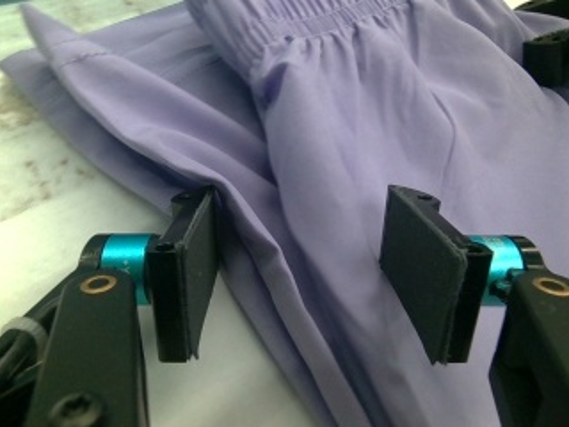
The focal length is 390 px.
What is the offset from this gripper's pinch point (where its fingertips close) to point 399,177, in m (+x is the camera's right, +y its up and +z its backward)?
(0.030, 0.017, -0.005)

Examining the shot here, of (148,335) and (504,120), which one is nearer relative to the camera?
(148,335)

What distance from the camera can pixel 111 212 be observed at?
10.3 centimetres

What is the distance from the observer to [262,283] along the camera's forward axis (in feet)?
0.307

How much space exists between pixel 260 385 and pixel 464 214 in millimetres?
81

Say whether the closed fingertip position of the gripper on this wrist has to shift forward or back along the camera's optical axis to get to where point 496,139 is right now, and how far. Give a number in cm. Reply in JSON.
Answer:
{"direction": "forward", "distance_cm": 4.0}

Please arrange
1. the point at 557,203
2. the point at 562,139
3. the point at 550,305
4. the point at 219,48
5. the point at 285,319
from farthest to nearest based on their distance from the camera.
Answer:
the point at 562,139, the point at 557,203, the point at 219,48, the point at 285,319, the point at 550,305

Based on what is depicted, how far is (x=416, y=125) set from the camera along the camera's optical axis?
13.1 centimetres

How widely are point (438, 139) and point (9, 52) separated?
5.66 inches

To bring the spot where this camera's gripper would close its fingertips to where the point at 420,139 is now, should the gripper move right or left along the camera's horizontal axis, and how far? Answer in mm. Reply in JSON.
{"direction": "right", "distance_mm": 40}

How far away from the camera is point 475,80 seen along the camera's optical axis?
15.8cm

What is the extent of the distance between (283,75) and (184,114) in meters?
0.029

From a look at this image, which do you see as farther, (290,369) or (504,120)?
(504,120)

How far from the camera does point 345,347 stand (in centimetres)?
9.1

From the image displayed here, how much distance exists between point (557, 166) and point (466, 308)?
0.395 ft

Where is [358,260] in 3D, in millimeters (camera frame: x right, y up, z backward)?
(18, -12, -96)

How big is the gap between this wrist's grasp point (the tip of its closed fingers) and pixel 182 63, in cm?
6.8

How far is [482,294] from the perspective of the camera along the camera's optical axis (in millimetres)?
72

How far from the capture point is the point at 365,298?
92mm

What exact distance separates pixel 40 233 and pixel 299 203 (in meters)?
0.066

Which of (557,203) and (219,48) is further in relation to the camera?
(557,203)

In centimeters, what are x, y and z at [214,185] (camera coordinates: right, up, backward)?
(-1.7, 0.7, -9.4)

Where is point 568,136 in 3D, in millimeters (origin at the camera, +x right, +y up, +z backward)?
(123, 34, -172)

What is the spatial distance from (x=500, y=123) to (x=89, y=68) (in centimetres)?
14.9

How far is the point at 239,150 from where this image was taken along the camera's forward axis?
0.357 feet

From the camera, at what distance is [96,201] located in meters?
0.104

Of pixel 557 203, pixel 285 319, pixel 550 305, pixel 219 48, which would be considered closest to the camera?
pixel 550 305
